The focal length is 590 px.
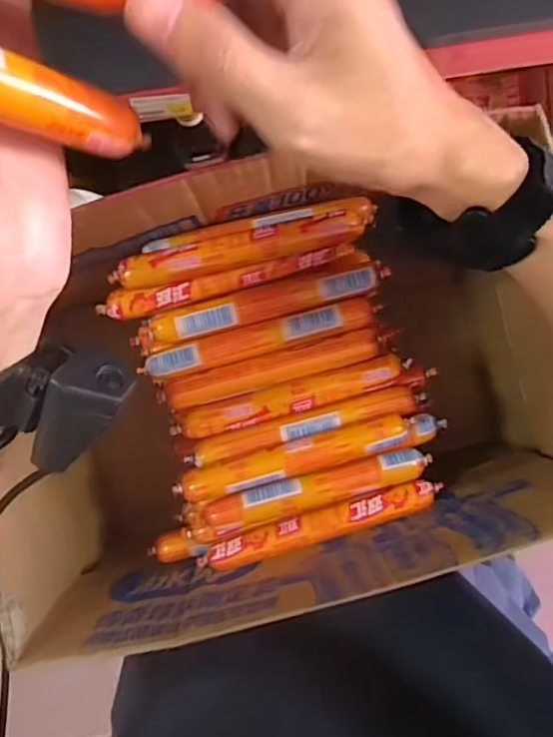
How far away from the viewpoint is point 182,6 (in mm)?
184

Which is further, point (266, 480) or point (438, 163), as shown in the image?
point (266, 480)

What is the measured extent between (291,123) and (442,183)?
2.79 inches

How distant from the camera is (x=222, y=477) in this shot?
372 mm

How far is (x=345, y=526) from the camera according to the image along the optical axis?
1.259 feet

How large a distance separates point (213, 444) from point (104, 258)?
0.460ft

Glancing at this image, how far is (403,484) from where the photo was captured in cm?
39.2

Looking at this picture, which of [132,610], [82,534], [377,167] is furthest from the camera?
[82,534]

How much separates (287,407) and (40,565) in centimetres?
18.9

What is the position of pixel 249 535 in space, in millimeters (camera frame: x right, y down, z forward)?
(-18, 110, 388)

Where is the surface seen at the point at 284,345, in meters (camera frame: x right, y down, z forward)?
(0.006, -0.015, 0.387)

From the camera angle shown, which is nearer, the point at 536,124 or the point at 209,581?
the point at 536,124

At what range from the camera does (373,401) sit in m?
0.394

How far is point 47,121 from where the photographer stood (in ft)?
0.653

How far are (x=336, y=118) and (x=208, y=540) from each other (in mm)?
289

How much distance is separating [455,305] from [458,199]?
1.004 feet

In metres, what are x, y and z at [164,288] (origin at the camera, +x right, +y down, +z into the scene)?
(-0.073, -0.052, 0.382)

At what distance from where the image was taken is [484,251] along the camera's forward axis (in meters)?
0.259

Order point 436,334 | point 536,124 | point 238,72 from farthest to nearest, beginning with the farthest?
point 436,334 > point 536,124 > point 238,72

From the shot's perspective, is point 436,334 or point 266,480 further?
point 436,334

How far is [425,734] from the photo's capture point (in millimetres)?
271

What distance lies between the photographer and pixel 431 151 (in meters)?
0.225

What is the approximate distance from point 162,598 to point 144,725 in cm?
9.1
